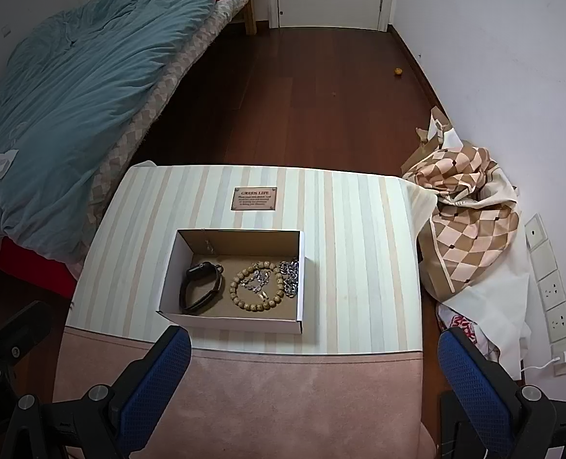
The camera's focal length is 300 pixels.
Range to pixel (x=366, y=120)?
Approximately 129.1 cm.
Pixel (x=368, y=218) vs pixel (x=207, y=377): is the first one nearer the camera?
No
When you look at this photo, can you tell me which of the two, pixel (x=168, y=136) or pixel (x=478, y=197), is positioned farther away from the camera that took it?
Pixel (x=168, y=136) is further.
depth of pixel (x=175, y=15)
It's roughly 85.4 cm from the lens.
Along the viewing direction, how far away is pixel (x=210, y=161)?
Pixel (x=210, y=161) sits about 120.4 cm away.
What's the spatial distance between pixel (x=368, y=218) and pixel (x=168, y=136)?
Roughly 118.1 cm in a straight line.
